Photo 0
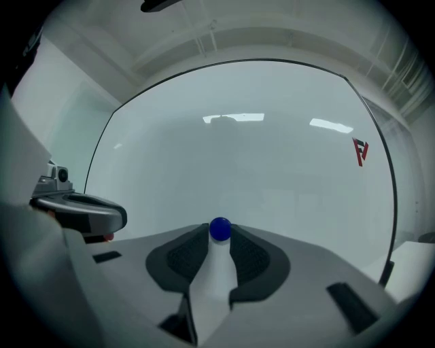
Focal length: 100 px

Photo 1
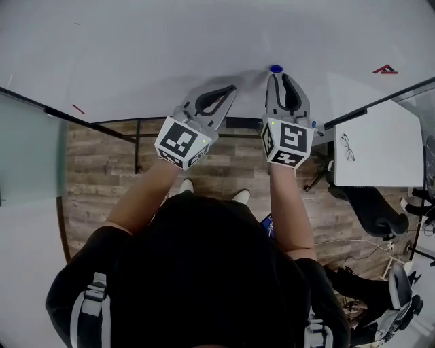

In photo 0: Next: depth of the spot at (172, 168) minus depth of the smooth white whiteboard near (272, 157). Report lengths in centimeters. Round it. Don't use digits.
Four centimetres.

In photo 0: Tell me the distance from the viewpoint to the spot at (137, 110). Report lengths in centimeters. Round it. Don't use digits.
Thirty centimetres.

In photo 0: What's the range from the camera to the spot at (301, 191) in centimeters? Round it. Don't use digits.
Eleven centimetres.

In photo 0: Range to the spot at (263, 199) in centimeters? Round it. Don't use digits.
Twelve centimetres.

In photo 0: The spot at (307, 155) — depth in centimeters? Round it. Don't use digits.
Twelve centimetres.

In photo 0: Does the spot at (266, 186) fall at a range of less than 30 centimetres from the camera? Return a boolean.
True

